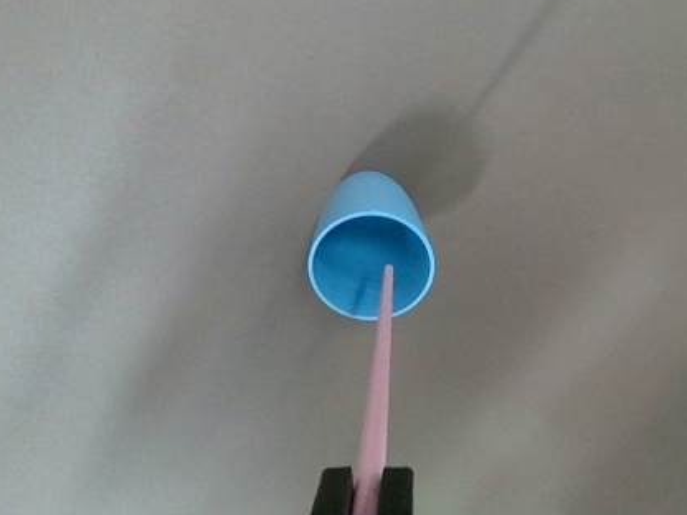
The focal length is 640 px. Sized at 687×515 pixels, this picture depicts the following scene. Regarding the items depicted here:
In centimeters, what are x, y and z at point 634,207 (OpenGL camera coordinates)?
(23.2, 4.0, -48.7)

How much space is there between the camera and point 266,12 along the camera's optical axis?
427 mm

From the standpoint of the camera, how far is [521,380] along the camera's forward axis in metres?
0.568

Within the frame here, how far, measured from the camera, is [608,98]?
1.468ft

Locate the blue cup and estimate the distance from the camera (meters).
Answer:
(370,246), 0.477 meters

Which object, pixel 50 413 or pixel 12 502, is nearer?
pixel 50 413

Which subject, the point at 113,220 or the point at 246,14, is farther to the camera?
the point at 113,220

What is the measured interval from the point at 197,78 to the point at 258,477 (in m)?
0.377

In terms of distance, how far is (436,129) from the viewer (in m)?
0.461

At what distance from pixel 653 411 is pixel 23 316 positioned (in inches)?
22.19

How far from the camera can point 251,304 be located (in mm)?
531

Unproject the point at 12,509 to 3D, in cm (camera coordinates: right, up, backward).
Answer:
(-31.5, -24.1, -63.8)

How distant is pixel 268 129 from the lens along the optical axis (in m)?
0.464

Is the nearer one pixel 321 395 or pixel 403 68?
pixel 403 68

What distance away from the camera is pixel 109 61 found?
443 mm

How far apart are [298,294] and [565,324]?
0.232 meters

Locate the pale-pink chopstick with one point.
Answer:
(374, 396)

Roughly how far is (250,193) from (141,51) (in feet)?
0.392

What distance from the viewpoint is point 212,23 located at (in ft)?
1.413
